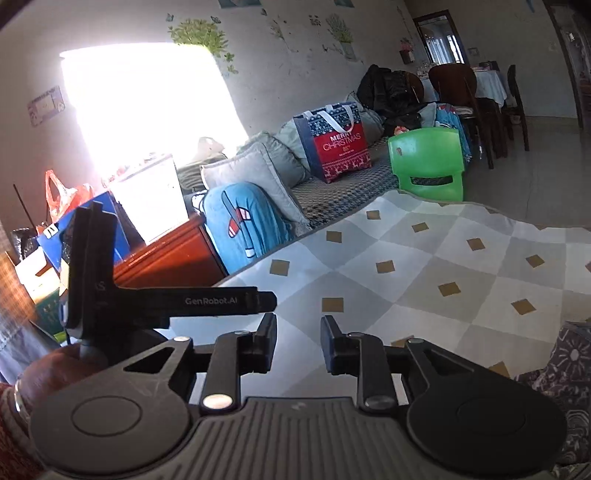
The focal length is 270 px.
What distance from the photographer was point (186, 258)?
83.9 centimetres

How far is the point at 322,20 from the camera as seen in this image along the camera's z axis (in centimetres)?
152.0

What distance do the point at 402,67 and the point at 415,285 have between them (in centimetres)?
273.8

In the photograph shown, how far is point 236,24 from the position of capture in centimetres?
114.8

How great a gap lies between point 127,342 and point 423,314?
489 millimetres

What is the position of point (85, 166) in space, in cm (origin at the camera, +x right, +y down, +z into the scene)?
(-91.5, -38.9, 87.8)

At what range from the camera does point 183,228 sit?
2.679 ft

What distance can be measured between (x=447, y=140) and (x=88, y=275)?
0.967 meters

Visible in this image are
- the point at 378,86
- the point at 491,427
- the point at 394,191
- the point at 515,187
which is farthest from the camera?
the point at 378,86

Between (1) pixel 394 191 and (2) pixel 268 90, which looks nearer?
(1) pixel 394 191

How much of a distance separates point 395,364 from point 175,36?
1609 millimetres

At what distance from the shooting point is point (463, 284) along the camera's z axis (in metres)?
0.519

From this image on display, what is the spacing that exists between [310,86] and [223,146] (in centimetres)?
76.0

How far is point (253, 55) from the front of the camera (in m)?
1.263

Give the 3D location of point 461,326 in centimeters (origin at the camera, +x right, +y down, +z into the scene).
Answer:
(28.8, 12.3, 41.1)

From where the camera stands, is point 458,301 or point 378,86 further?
point 378,86

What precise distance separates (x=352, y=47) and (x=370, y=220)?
185.1 centimetres

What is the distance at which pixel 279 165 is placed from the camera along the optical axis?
1.185 m

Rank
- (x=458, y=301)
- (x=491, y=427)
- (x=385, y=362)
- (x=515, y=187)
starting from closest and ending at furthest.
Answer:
(x=491, y=427) → (x=385, y=362) → (x=458, y=301) → (x=515, y=187)

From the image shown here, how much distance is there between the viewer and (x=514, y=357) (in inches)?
11.82

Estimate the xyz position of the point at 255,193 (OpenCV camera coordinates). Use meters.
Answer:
(-0.103, -0.155, 0.658)

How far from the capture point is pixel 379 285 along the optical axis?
59.8 cm
